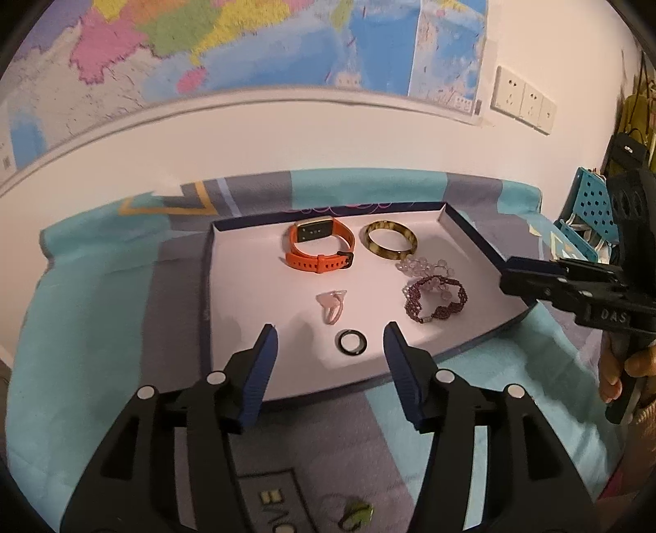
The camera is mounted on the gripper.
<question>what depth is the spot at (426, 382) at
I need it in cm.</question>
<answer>around 7.5 centimeters</answer>
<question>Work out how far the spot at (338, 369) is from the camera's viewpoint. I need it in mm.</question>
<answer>around 171 millimeters</answer>
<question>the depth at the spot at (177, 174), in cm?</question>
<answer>around 26.6 centimeters</answer>
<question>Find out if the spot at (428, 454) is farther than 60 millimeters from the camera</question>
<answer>yes</answer>
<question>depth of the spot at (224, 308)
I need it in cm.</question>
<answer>around 19.9 centimeters</answer>
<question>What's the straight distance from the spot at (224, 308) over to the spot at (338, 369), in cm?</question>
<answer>around 10.6 centimeters</answer>
